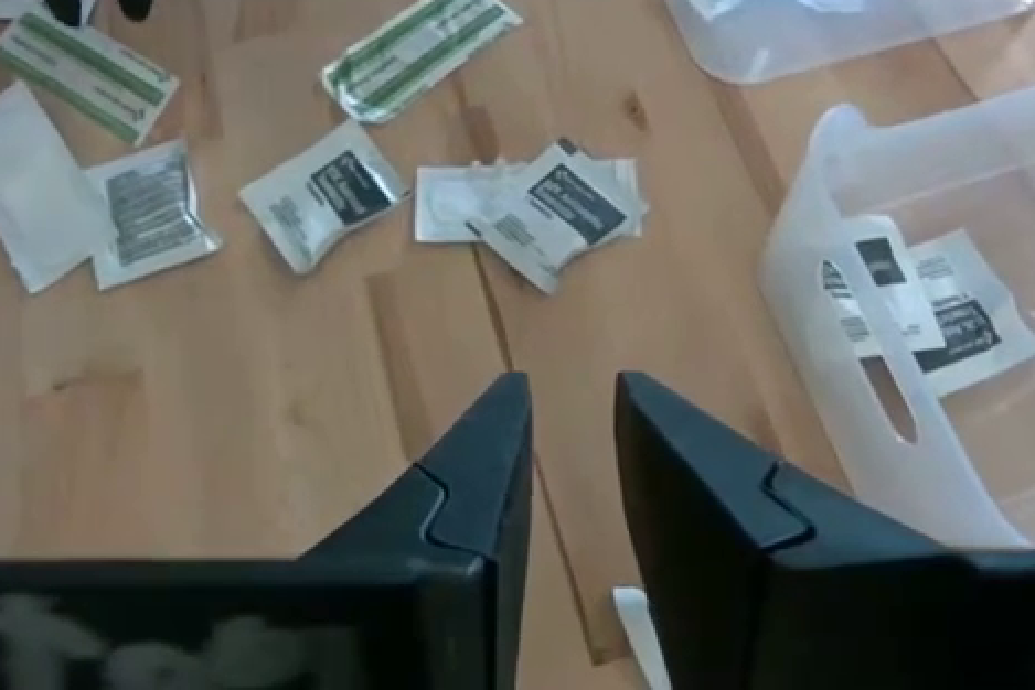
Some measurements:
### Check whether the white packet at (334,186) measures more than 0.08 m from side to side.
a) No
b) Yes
a

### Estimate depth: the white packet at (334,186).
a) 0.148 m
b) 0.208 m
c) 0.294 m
c

